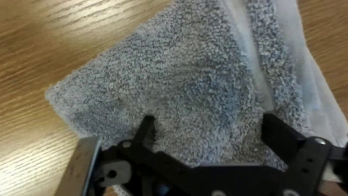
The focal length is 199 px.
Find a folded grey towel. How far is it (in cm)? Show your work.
Position in the image: (177, 68)
Opposite edges: (54, 85), (327, 85)
Span in pixels = 327 - 54 = 273 px
Real span ≈ 20.7 cm
Depth = focal length × real span / span in pixels = 199 × 20.7 / 273 = 15.1 cm
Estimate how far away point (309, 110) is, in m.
0.149
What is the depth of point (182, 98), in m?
0.150
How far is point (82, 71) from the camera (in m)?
0.149
